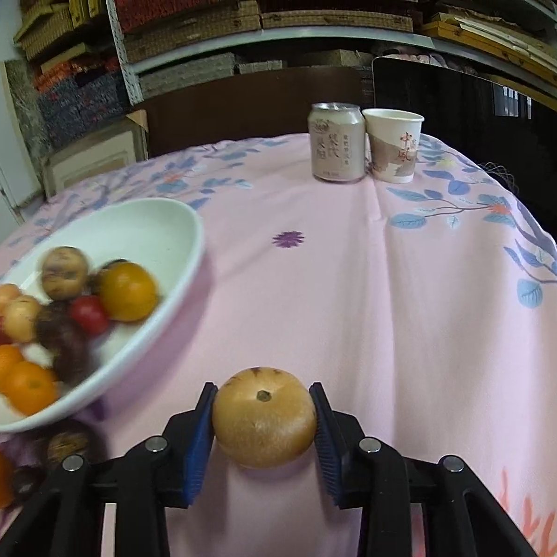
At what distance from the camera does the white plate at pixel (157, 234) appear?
The white plate at pixel (157, 234) sits about 9.4 in away.
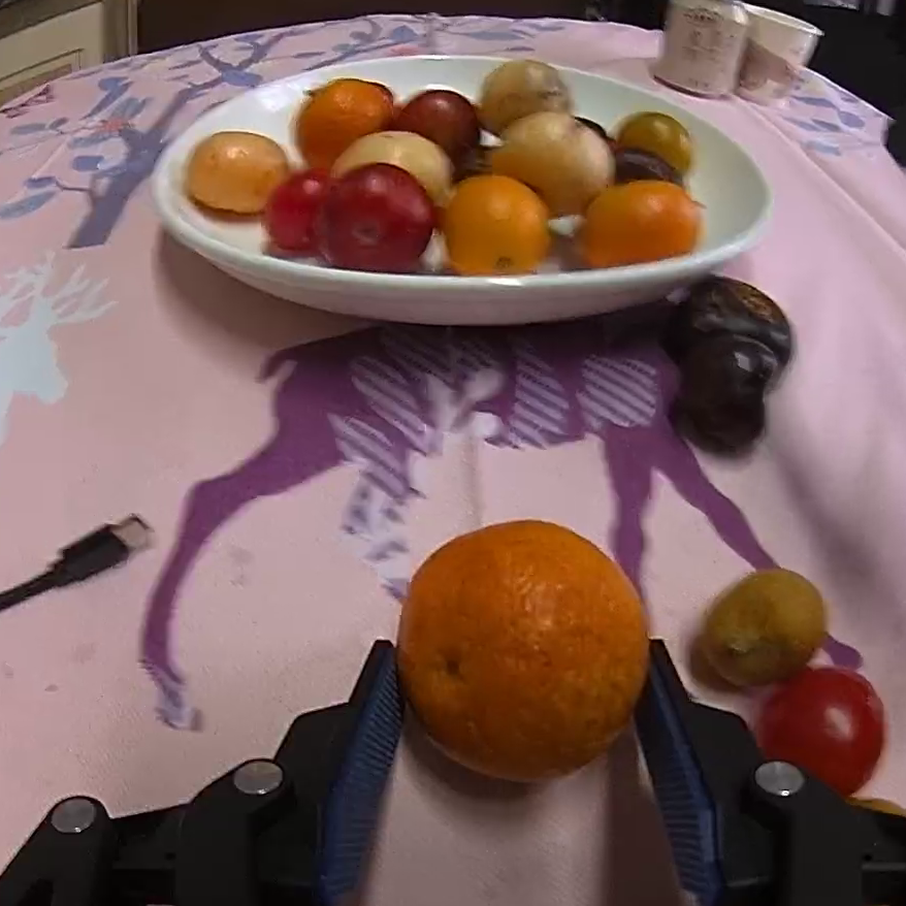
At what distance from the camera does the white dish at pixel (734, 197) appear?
The white dish at pixel (734, 197) sits about 9.3 in away.
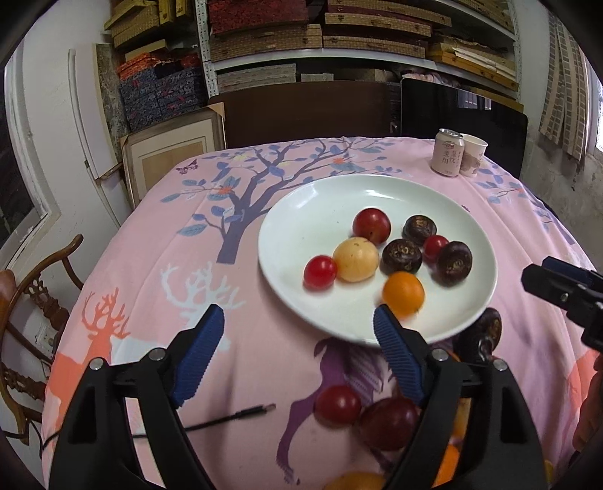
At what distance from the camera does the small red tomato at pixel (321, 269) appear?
The small red tomato at pixel (321, 269) sits about 7.6 in away.
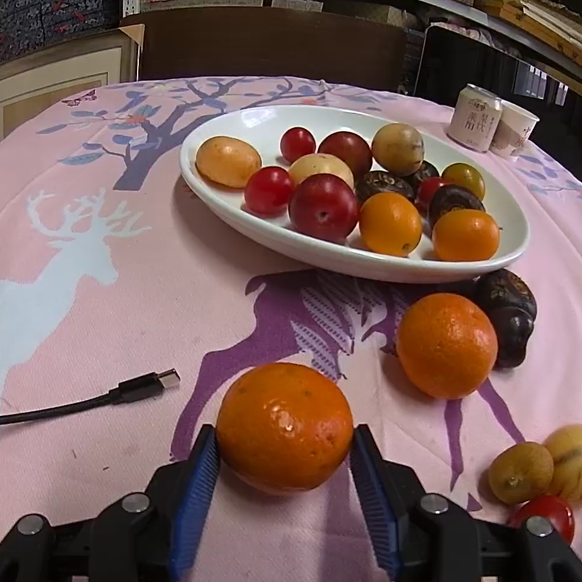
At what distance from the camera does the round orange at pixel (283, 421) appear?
The round orange at pixel (283, 421) sits about 3.9 in away.
